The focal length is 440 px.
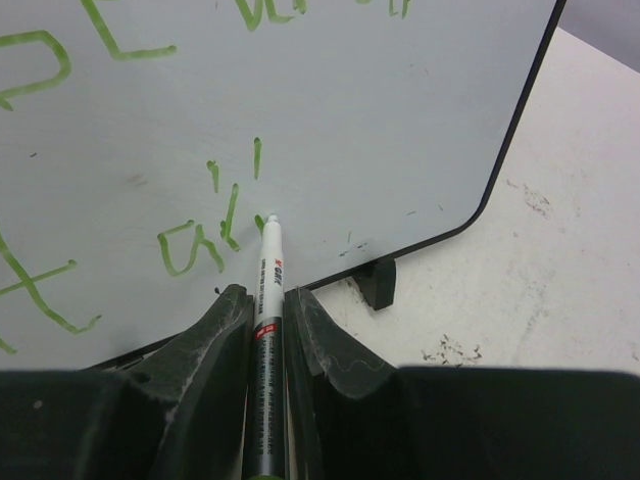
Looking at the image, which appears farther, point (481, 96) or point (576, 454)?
point (481, 96)

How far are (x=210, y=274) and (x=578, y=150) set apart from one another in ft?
1.056

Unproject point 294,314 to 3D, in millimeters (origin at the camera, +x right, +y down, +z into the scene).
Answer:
(-7, 19, 112)

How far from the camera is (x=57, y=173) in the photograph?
5.41 inches

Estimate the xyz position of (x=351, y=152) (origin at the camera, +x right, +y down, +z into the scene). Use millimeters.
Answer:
(14, -39, 202)

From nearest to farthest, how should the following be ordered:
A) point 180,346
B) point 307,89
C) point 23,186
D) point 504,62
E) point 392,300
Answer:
point 180,346
point 23,186
point 307,89
point 504,62
point 392,300

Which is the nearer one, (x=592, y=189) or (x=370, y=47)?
(x=370, y=47)

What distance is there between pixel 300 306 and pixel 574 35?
467 mm

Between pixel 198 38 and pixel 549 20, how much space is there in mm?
168

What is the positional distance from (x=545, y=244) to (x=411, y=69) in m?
0.195

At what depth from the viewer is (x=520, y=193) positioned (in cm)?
34.1

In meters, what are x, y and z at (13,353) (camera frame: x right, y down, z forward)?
(-0.128, 0.048, 0.172)

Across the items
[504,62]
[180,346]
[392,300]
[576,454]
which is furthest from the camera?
[392,300]

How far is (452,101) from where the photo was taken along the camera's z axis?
8.48 inches

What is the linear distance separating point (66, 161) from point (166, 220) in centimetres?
4.5

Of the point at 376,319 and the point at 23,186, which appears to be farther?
the point at 376,319

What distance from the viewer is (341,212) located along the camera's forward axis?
22.5 cm

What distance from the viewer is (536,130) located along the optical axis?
0.375m

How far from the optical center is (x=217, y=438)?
0.063 meters

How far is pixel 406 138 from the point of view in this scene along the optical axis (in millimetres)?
215

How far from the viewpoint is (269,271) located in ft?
0.509

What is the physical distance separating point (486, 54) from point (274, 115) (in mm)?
107

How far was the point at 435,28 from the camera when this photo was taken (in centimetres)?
18.3
